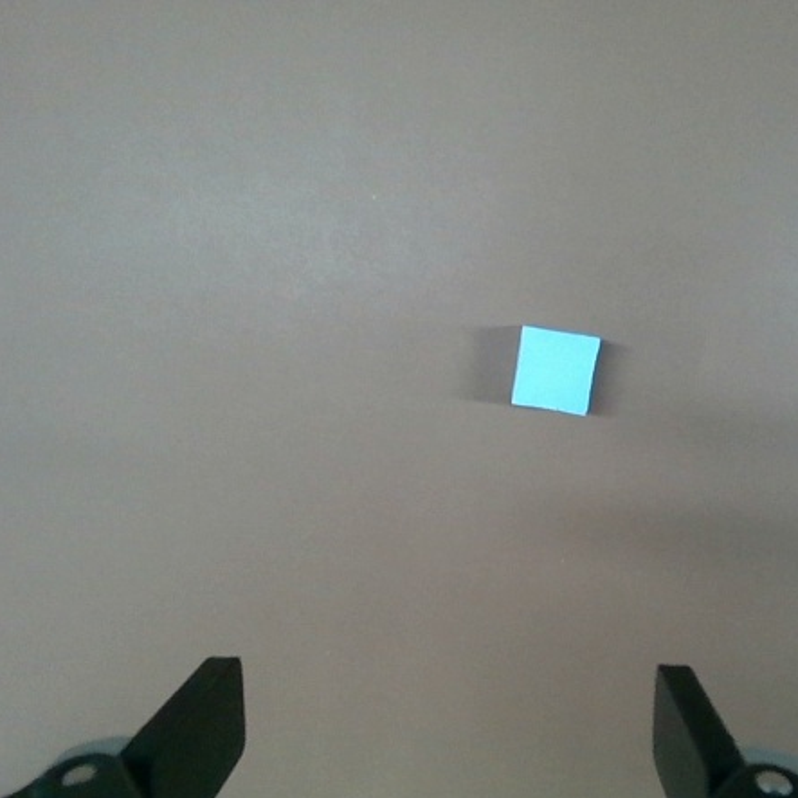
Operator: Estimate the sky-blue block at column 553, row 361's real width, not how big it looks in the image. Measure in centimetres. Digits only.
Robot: 5.8
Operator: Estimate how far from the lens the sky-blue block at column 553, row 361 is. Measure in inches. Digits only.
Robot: 20.9
